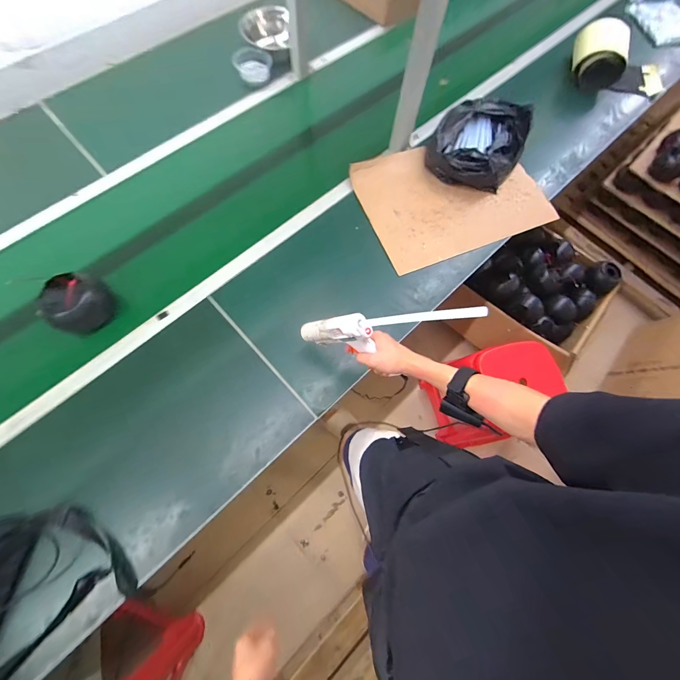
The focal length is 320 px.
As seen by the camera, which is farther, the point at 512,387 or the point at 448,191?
the point at 448,191

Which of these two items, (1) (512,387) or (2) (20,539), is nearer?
(1) (512,387)

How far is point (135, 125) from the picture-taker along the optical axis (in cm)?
103.7

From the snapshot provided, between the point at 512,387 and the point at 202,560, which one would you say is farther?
the point at 202,560

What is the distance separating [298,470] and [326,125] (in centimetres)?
132.6

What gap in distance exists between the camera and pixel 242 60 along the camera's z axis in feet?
3.08

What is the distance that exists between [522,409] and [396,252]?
0.52 meters

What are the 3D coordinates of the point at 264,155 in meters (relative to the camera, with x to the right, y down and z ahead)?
(-0.274, -0.668, 1.145)

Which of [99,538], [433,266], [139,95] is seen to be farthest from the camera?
[139,95]

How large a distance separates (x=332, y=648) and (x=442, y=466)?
3.365 ft

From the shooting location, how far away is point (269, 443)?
67.1 centimetres

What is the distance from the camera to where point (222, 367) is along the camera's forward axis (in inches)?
29.45

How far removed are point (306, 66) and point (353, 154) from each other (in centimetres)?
29.0

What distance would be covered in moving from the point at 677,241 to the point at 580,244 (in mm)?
347

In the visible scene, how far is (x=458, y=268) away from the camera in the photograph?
82.7 centimetres

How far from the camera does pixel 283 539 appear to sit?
1.25 m

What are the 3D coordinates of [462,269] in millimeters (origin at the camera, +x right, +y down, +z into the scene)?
(320, -183, 826)

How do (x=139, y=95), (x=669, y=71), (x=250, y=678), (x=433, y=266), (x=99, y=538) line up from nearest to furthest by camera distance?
(x=250, y=678) → (x=99, y=538) → (x=433, y=266) → (x=139, y=95) → (x=669, y=71)

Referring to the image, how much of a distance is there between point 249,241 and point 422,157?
66.1cm

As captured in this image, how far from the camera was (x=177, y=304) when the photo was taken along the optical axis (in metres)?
0.75

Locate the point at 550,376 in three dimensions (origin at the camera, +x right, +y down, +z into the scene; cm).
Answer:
(67.4, 11.7, 101.2)

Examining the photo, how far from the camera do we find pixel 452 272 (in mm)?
819

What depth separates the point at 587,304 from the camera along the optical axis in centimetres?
126.2
